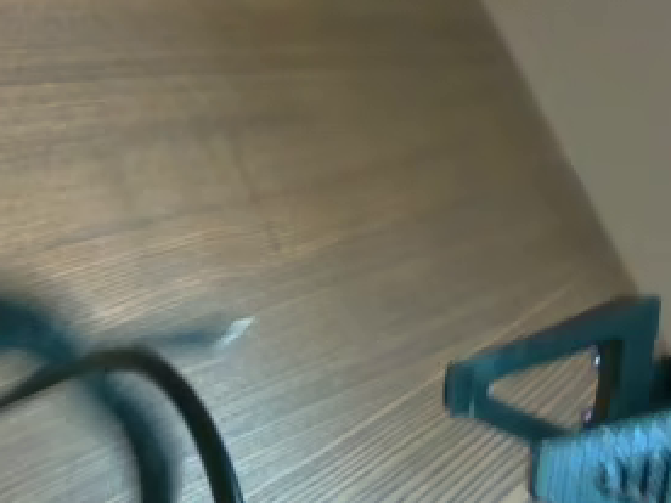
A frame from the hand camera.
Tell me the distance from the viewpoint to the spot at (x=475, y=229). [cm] approximately 70.7 cm
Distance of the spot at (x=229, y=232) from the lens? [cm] approximately 50.9 cm
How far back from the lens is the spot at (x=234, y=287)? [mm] approximately 493 mm
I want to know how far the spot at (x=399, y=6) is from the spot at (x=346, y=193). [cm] approximately 26.2 cm
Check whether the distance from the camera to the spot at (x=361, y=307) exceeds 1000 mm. no
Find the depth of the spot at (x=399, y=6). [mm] approximately 779 mm
